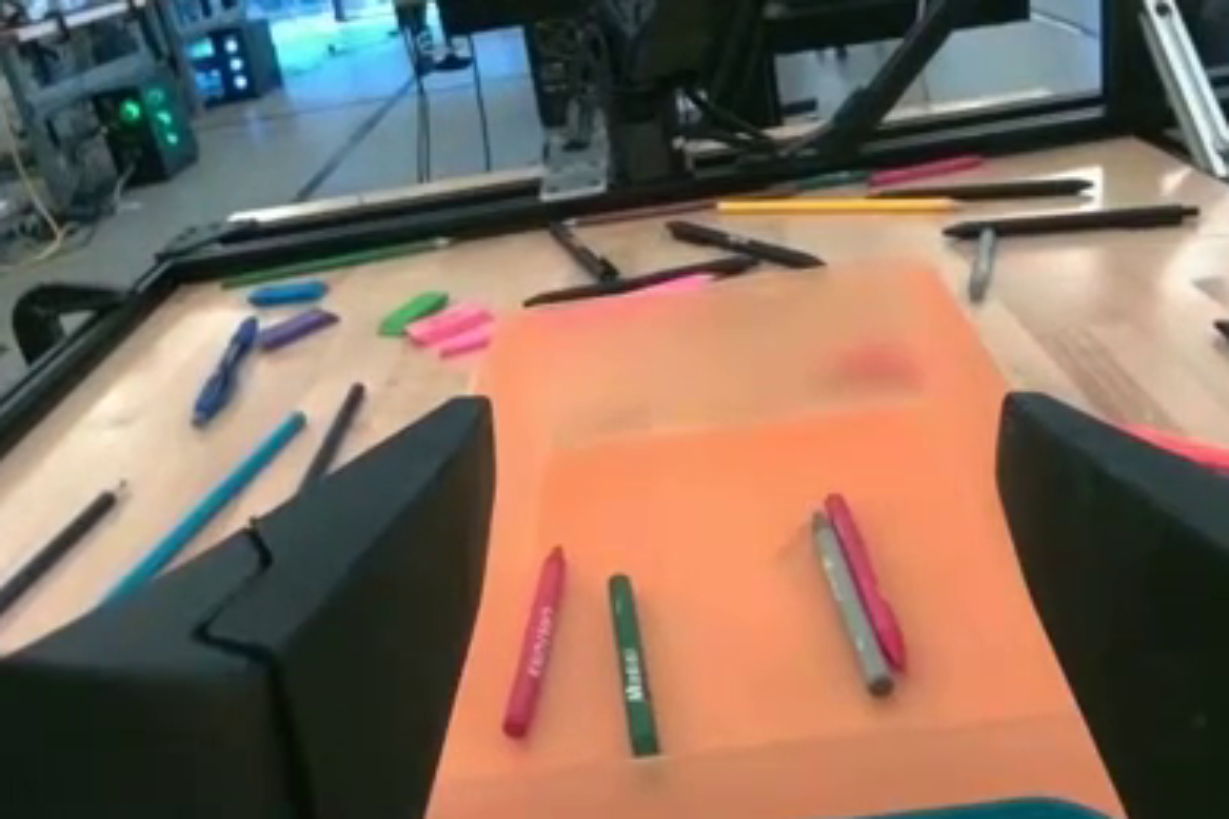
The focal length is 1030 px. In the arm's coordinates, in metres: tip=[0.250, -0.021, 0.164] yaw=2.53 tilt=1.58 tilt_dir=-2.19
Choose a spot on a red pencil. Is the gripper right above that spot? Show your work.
Red pencil: pixel (835, 501)
Spot straight below the gripper: below the image
Gap right in the image ≈ 0.033 m
Gap up in the image ≈ 0.239 m
Image right, in the arm's axes = (cos(yaw), sin(yaw)) = (cos(2.53), sin(2.53)) = (-0.819, 0.574)
Image up, in the arm's axes = (-sin(yaw), cos(yaw)) = (-0.574, -0.819)
Move = gap right * image right + gap up * image up = 0.033 * (-0.819, 0.574) + 0.239 * (-0.574, -0.819) = (-0.164, -0.177) m
New position = tip + move = (0.250, -0.021) + (-0.164, -0.177) = (0.086, -0.198) m
Length of the move = sqrt((-0.164)^2 + (-0.177)^2) = 0.241 m
Lined up (within 0.02 m)? 0.241 >= 0.02, so no
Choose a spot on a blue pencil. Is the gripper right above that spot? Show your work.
Blue pencil: pixel (266, 450)
Spot straight below the gripper: below the image
Gap right in the image ≈ -0.228 m
Gap up in the image ≈ 0.342 m
Image right, in the arm's axes = (cos(yaw), sin(yaw)) = (cos(2.53), sin(2.53)) = (-0.819, 0.574)
Image up, in the arm's axes = (-sin(yaw), cos(yaw)) = (-0.574, -0.819)
Move = gap right * image right + gap up * image up = -0.228 * (-0.819, 0.574) + 0.342 * (-0.574, -0.819) = (-0.010, -0.411) m
New position = tip + move = (0.250, -0.021) + (-0.010, -0.411) = (0.240, -0.432) m
Length of the move = sqrt((-0.010)^2 + (-0.411)^2) = 0.411 m
Lined up (within 0.02 m)? 0.411 >= 0.02, so no
